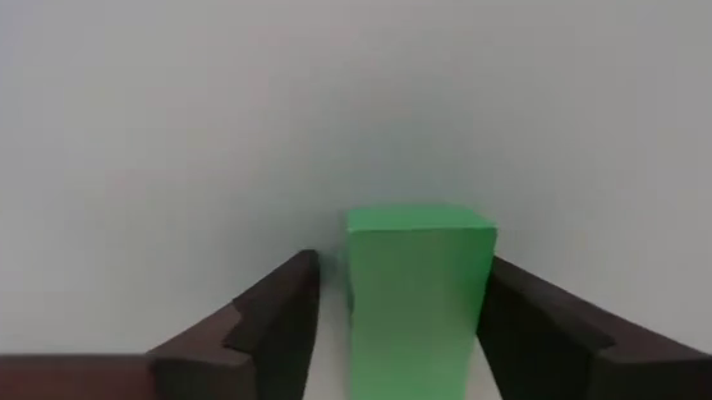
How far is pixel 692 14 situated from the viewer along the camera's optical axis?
0.11 metres

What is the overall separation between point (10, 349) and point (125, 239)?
43mm

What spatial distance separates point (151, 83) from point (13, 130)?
1.41 inches

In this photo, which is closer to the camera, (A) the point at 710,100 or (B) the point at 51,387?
(B) the point at 51,387

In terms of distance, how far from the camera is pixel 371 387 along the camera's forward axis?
0.332 ft

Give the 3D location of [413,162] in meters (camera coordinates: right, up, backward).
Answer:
(0.015, 0.010, -0.107)

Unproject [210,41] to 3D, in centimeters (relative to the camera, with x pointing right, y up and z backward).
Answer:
(-3.5, 3.8, -10.0)

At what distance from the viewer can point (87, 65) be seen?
0.323 feet

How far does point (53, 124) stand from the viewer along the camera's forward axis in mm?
100

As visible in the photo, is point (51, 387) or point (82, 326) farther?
point (82, 326)

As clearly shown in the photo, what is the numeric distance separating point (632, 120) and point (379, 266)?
7.9 centimetres

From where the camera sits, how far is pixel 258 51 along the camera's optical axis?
0.330 ft

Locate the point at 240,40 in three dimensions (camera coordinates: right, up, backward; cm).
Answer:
(-2.8, 3.9, -10.0)

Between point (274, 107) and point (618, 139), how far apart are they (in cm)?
9.0

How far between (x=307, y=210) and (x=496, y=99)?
5.6 cm

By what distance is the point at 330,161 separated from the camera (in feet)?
0.35

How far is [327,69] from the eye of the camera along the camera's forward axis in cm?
10.2

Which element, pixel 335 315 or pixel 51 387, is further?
pixel 335 315

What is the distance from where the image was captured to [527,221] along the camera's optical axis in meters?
0.11

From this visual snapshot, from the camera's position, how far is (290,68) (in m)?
0.10

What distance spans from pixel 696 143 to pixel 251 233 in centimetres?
12.1
